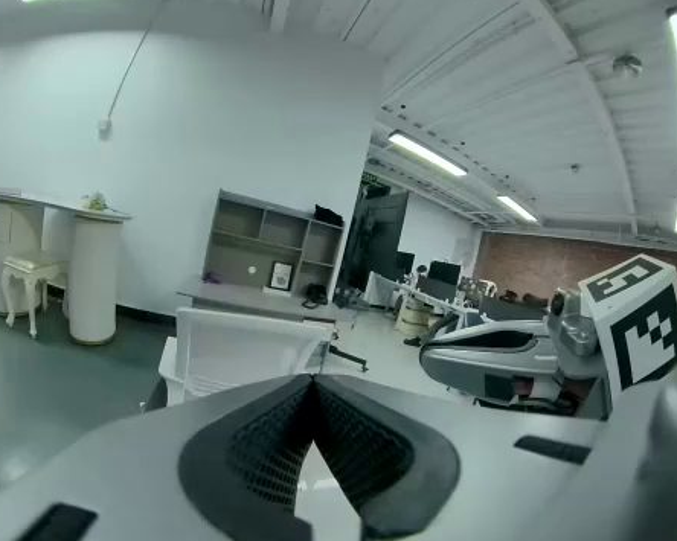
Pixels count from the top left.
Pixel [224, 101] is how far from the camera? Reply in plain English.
Pixel [224, 101] lies at roughly 125.2 centimeters from the camera.
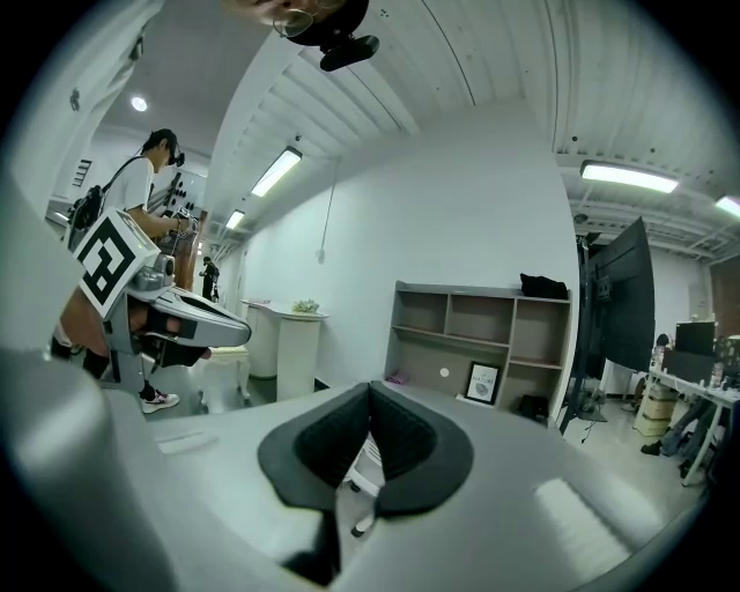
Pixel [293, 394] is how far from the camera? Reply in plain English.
Pixel [293, 394] lies at roughly 110.2 centimeters from the camera.
